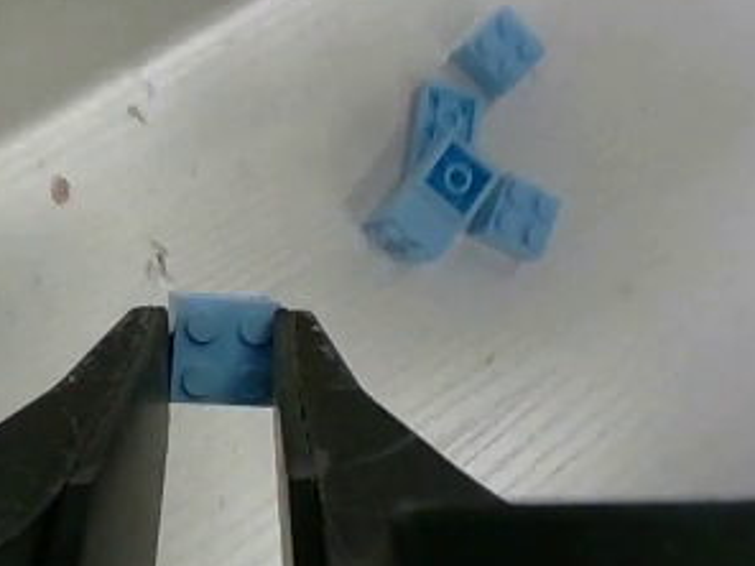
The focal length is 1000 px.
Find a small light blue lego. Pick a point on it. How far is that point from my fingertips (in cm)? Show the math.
Where the fingertips would meet: pixel (236, 332), depth ≈ 14.9 cm
Small light blue lego: pixel (501, 54), depth ≈ 24.5 cm
Forward = object depth − fingertip depth = 24.5 − 14.9 = 9.6 cm
Right of the fingertips ≈ 6.1 cm
Down from the fingertips ≈ -5.8 cm
Distance = √(forward² + right² + down²) = √(9.6² + 6.1² + (-5.8)²) = 12.8 cm
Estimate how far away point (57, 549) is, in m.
0.07
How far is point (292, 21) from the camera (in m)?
0.24
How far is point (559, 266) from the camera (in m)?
0.25
